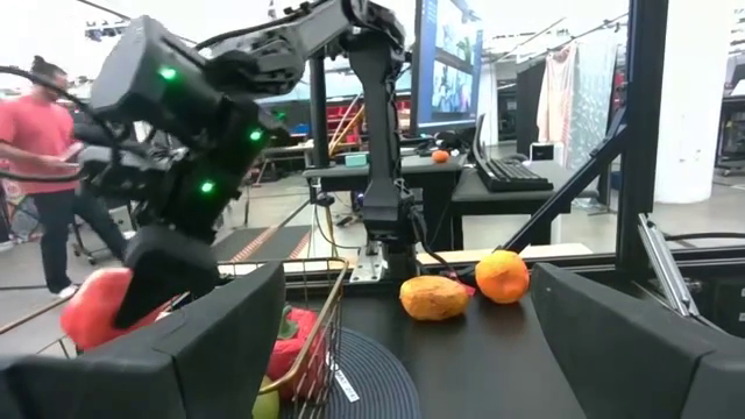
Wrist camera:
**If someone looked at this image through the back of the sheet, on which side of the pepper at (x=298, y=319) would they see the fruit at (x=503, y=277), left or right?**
Left.

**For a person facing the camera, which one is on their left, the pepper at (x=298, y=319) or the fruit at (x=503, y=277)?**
The fruit.

